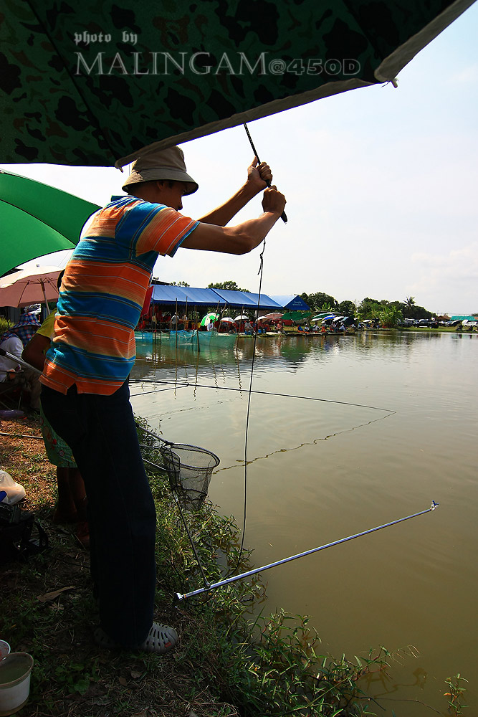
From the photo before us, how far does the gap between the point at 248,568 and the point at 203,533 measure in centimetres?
35

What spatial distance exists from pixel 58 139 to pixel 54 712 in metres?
2.02

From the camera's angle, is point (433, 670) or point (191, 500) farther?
point (191, 500)

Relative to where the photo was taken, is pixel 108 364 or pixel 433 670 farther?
pixel 433 670

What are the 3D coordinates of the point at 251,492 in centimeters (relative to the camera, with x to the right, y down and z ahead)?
(10, 115, 372)

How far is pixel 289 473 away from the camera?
416cm

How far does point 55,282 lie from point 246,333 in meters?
25.0

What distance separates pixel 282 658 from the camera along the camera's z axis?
75.5 inches

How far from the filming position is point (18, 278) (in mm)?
5379

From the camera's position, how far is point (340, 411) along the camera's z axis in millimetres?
6785

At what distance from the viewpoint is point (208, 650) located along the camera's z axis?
5.29 ft

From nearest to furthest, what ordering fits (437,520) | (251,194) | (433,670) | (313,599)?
(251,194) → (433,670) → (313,599) → (437,520)

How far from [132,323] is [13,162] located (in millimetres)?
1201

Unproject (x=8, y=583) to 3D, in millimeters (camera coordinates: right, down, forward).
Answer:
(-985, 962, 1850)

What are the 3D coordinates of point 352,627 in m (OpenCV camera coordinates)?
(0.59, 1.41, 2.26)

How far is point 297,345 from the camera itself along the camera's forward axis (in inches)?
951

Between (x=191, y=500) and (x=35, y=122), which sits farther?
(x=191, y=500)

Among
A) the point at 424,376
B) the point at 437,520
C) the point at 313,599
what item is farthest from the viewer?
the point at 424,376

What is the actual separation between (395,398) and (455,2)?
25.4 ft

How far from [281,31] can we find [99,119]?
0.79 metres

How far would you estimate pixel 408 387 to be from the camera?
9281 millimetres

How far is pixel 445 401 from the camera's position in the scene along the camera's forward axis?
7855 millimetres

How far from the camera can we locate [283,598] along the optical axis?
2453mm
